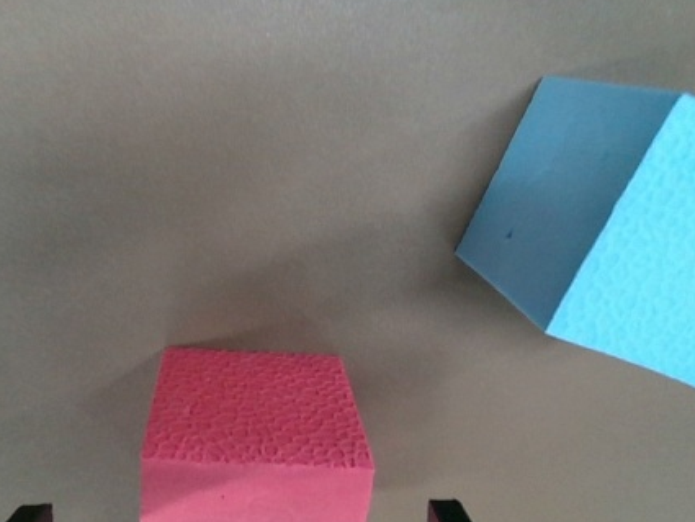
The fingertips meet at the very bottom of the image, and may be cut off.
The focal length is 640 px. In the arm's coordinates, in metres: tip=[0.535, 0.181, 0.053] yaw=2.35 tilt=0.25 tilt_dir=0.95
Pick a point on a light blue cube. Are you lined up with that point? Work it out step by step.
Light blue cube: pixel (636, 223)
Going straight down, the gripper lands at: (242, 512)
Error right in the picture ≈ 0.091 m
Error up in the picture ≈ 0.076 m
Picture right, in the arm's axes = (cos(yaw), sin(yaw)) = (cos(2.35), sin(2.35)) = (-0.703, 0.711)
Picture up, in the arm's axes = (-sin(yaw), cos(yaw)) = (-0.711, -0.703)
Move = error right · picture right + error up · picture up = 0.091 · (-0.703, 0.711) + 0.076 · (-0.711, -0.703) = (-0.118, 0.011) m
Goal = tip + move = (0.535, 0.181) + (-0.118, 0.011) = (0.417, 0.192) m
Distance to move = √((-0.118)² + 0.011²) = 0.119 m
Lined up (within 0.02 m)? 0.119 ≥ 0.02, so no
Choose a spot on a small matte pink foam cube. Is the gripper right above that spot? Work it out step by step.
Small matte pink foam cube: pixel (255, 452)
Going straight down, the gripper lands at: (242, 512)
Error right in the picture ≈ 0.003 m
Error up in the picture ≈ 0.015 m
Picture right, in the arm's axes = (cos(yaw), sin(yaw)) = (cos(2.35), sin(2.35)) = (-0.703, 0.711)
Picture up, in the arm's axes = (-sin(yaw), cos(yaw)) = (-0.711, -0.703)
Move = error right · picture right + error up · picture up = 0.003 · (-0.703, 0.711) + 0.015 · (-0.711, -0.703) = (-0.013, -0.008) m
Goal = tip + move = (0.535, 0.181) + (-0.013, -0.008) = (0.522, 0.173) m
Distance to move = √((-0.013)² + (-0.008)²) = 0.015 m
Lined up (within 0.02 m)? 0.015 < 0.02, so yes
